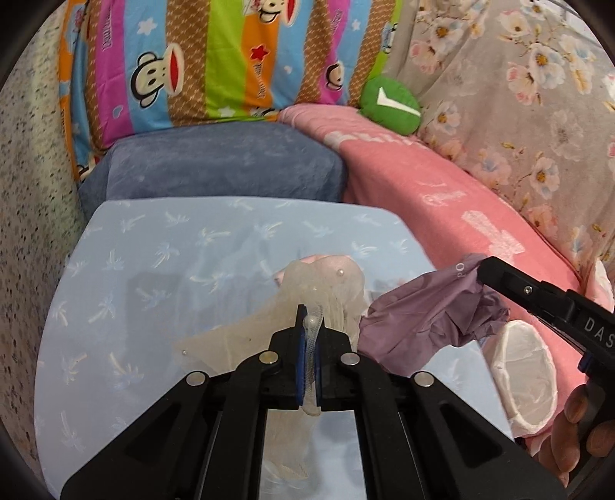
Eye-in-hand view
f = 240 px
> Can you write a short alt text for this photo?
A black gripper reaches over a light blue patterned surface with crumpled soft items, near colorful monkey-print fabric and floral curtains.
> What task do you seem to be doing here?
I seem to be handling or picking up soft, crumpled items on a light blue patterned surface.
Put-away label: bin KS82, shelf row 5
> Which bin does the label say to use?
Bin KS82
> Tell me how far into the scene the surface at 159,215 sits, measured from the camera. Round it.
about 0.35 meters
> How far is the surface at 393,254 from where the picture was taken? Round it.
about 0.42 meters
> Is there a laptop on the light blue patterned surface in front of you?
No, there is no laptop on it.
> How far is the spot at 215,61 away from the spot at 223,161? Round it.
about 0.40 meters
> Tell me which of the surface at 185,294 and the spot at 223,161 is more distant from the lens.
the spot at 223,161
